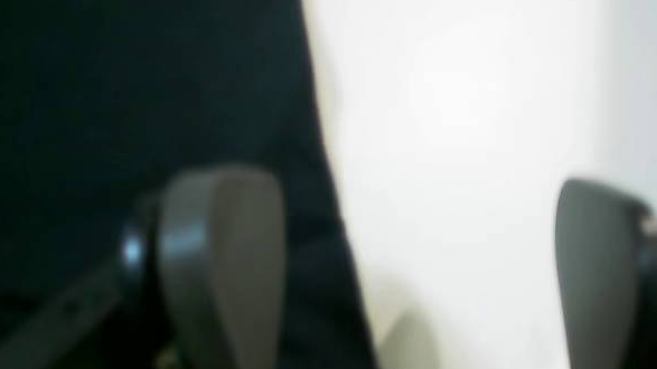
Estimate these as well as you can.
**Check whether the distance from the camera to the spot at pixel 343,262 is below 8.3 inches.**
yes

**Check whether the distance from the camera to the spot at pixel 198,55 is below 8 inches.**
yes

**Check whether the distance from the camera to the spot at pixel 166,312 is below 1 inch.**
no

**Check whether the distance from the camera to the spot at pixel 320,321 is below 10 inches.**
yes

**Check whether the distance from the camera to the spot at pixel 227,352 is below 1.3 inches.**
no

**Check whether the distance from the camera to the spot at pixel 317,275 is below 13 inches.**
yes

